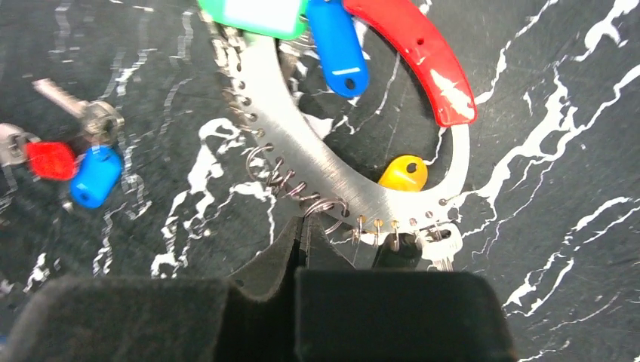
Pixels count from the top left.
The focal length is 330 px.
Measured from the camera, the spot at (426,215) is 17.6 centimetres away.
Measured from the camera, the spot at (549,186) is 16.6 centimetres away.
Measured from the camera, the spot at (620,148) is 15.5 centimetres away.
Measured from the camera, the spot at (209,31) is 16.2 centimetres away.
